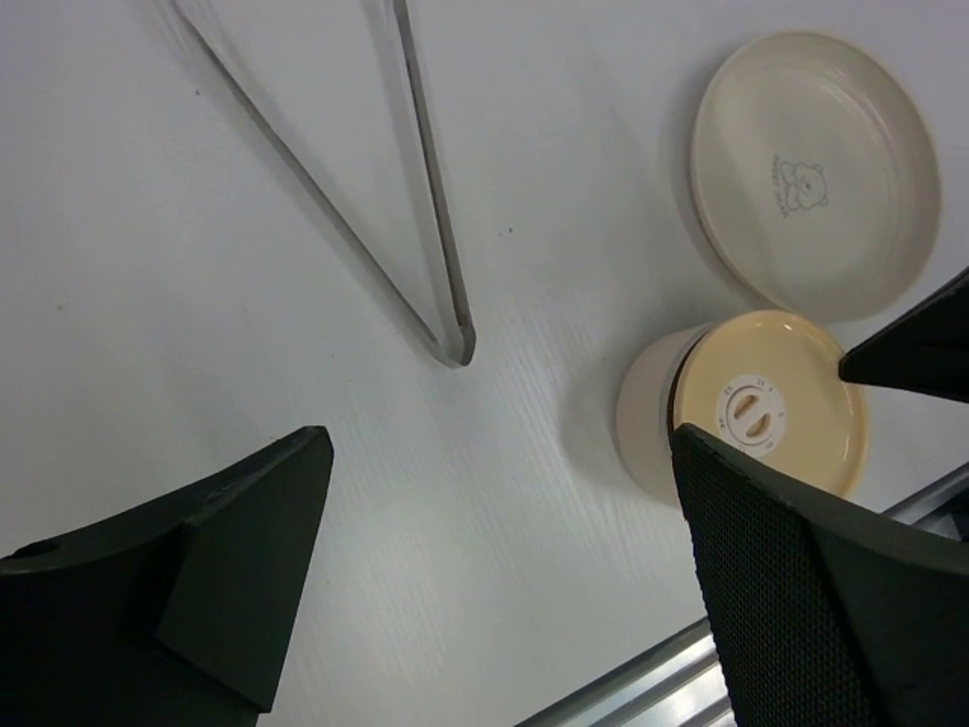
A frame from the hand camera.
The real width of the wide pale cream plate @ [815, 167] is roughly 19.7 centimetres.
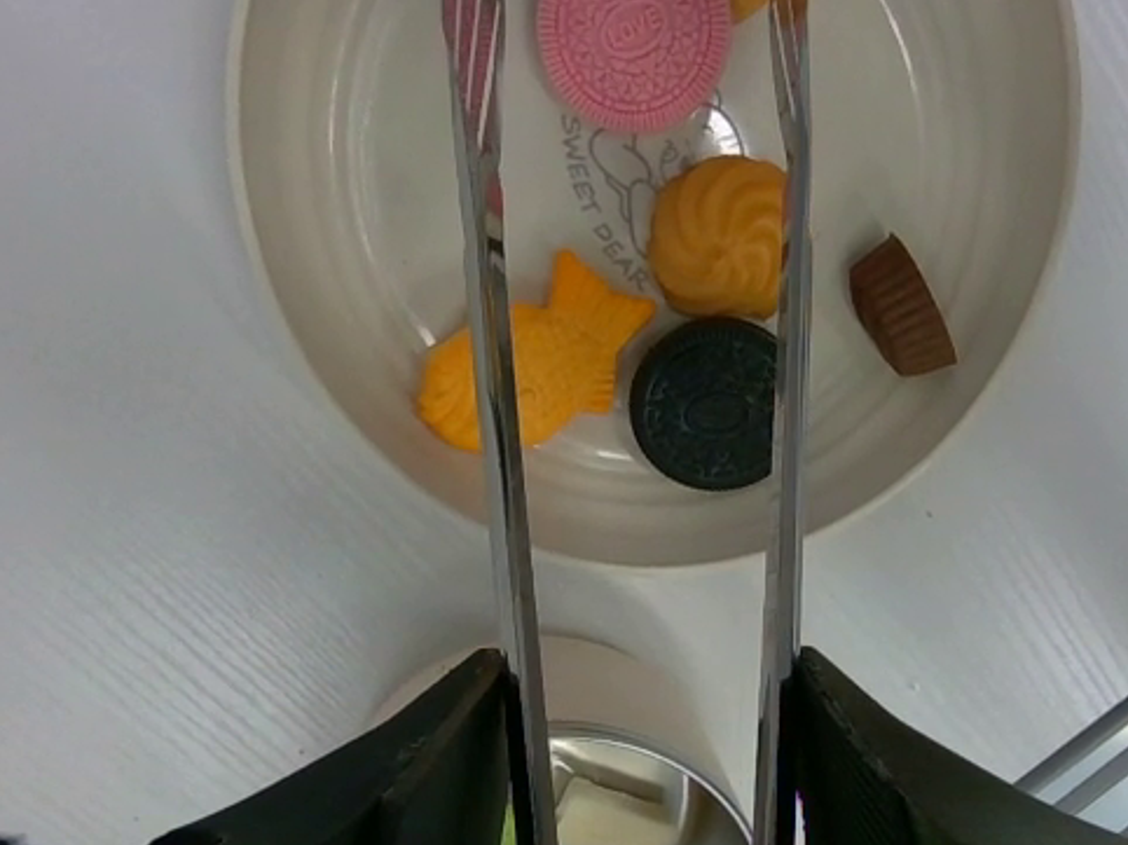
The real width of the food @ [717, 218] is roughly 3.3 centimetres.
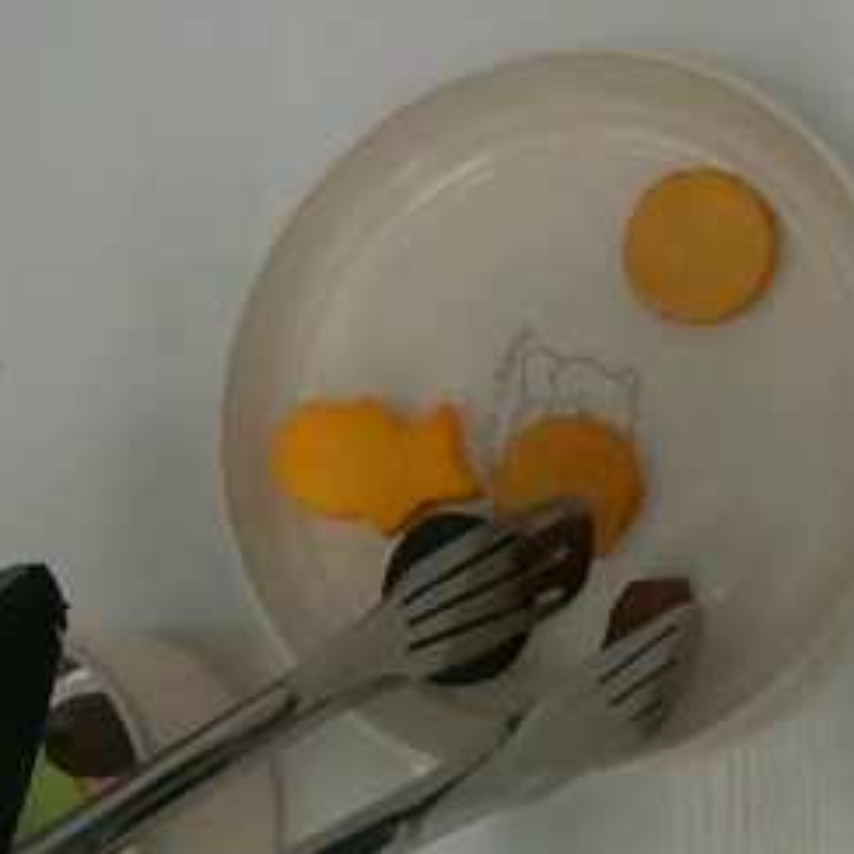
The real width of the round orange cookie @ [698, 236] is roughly 4.2 centimetres.
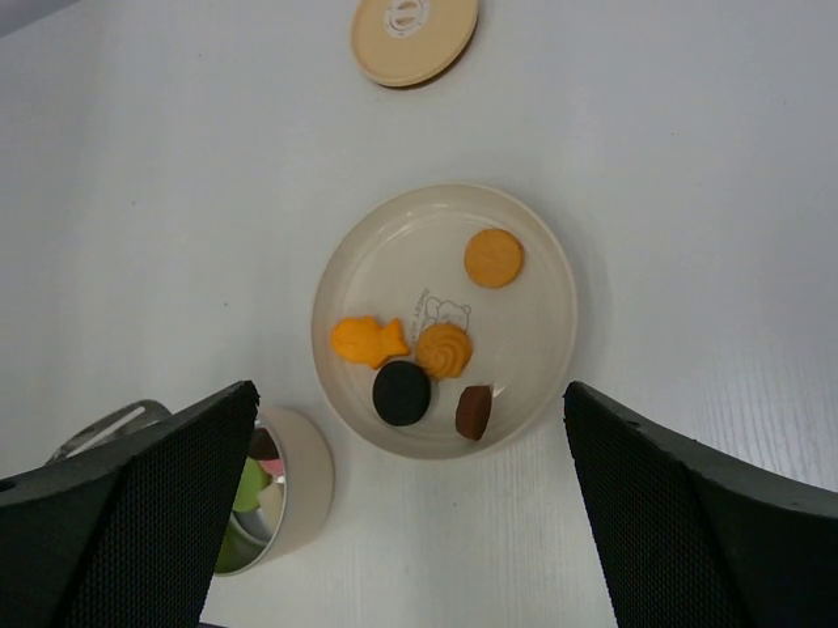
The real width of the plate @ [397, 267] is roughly 19.7 centimetres.
